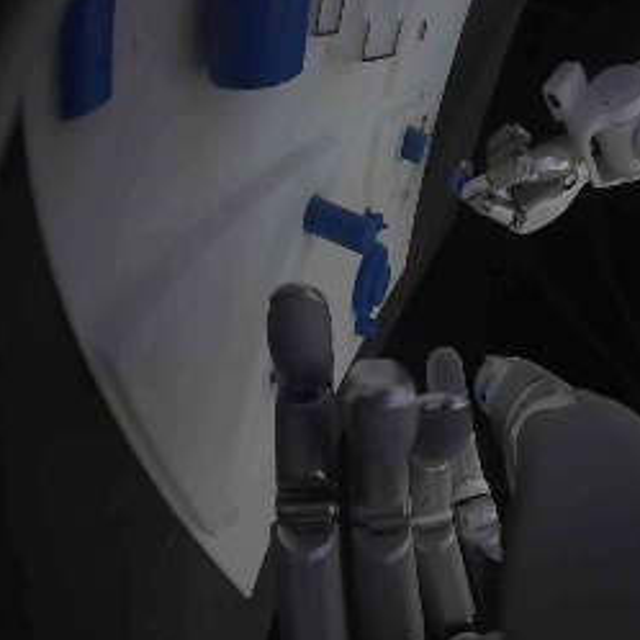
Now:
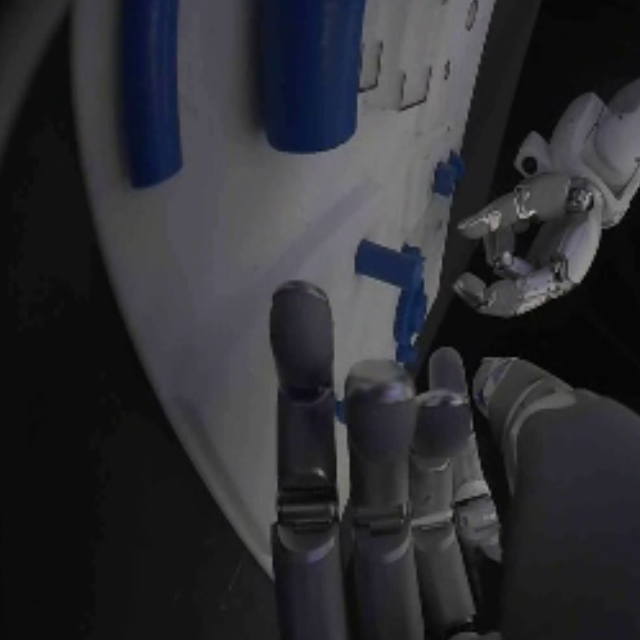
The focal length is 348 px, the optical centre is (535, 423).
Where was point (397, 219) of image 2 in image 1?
[357, 180]
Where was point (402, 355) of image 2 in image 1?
[361, 329]
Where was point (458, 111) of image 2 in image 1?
[434, 78]
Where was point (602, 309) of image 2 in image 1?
[574, 299]
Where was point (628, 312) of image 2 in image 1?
[600, 304]
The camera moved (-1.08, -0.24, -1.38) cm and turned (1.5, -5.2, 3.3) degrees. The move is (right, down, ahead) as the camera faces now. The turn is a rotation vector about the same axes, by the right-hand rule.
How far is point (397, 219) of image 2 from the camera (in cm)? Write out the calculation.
Same point in image 1: (357, 180)
Lens distortion: too large to triangulate
Depth ≈ 25.7 cm
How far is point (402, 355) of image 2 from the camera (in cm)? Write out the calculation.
Same point in image 1: (361, 329)
Lens distortion: too large to triangulate
Depth ≈ 36.4 cm
